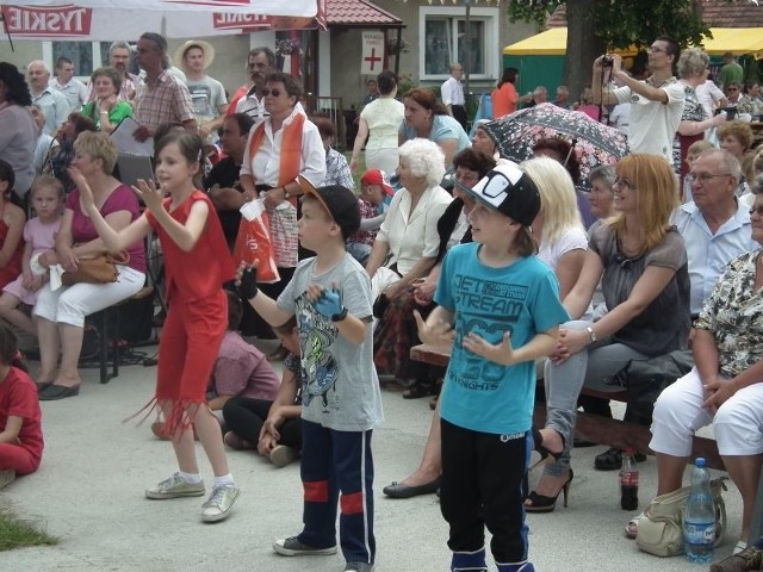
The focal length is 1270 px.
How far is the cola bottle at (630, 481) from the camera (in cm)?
572.7
